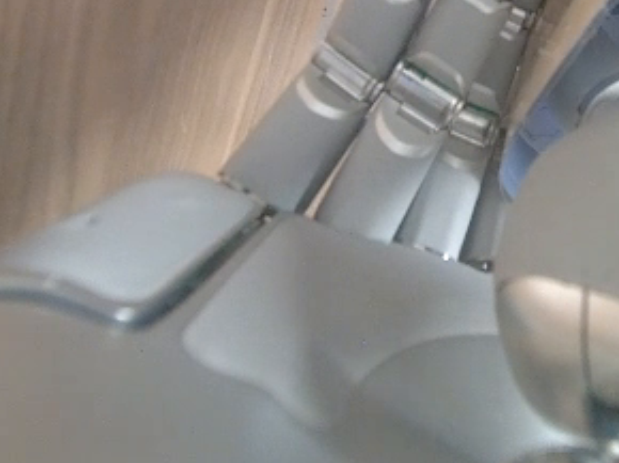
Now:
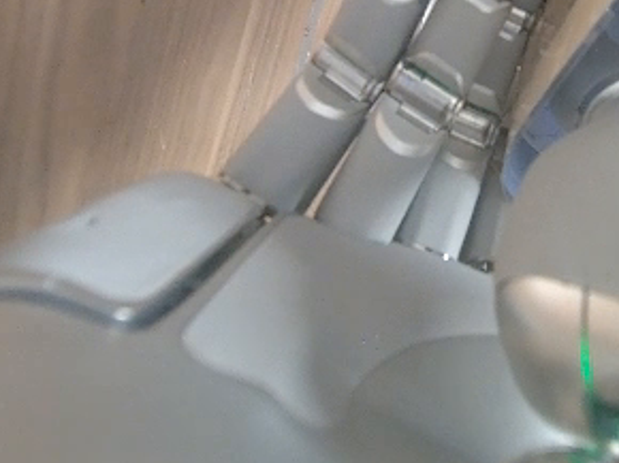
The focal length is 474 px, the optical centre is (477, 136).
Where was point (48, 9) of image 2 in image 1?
[75, 4]
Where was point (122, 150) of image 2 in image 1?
[146, 135]
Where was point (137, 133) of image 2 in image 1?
[160, 118]
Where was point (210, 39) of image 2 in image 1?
[230, 24]
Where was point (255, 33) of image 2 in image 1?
[274, 16]
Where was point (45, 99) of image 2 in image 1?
[73, 90]
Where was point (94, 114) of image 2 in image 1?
[120, 102]
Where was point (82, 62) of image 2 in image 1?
[108, 53]
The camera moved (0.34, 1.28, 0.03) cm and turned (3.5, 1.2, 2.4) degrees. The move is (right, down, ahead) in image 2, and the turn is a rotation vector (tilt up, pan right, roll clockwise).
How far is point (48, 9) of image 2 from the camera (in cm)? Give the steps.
In image 1: (75, 4)
Lens distortion: small, but non-square pixels can throw off triangulation
Estimated depth ≈ 15.2 cm
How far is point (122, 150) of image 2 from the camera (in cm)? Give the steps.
In image 1: (146, 135)
Lens distortion: small
With the camera's turn undone = (146, 135) rotated by (-3.5, -1.2, -2.4) degrees = (131, 179)
Parallax in y = 179 - 150 = 29 px
Pixels from centre = 179 - 136 = 43 px
Depth = (focal length × move down - pixels from centre × move ahead) / parallax = (474 × 1.28 - 43 × 0.03) / 29 = (606.72 - 1.29) / 29 = 605.43 / 29 = 20.9 cm
